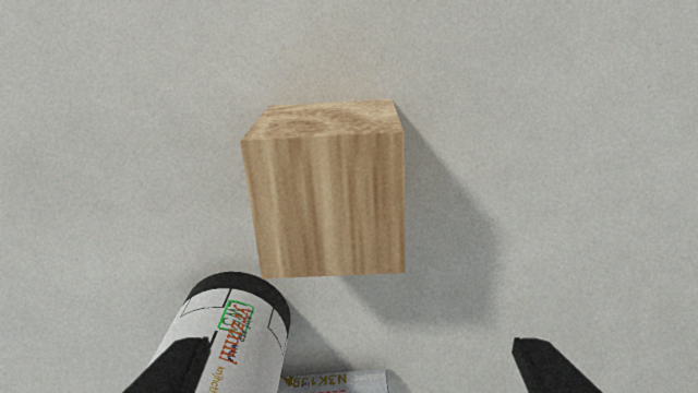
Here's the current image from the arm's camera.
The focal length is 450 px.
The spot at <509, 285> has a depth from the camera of twenty-three centimetres.
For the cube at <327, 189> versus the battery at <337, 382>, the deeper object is the battery.
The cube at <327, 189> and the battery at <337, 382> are fourteen centimetres apart.
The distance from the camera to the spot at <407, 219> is twenty-two centimetres.
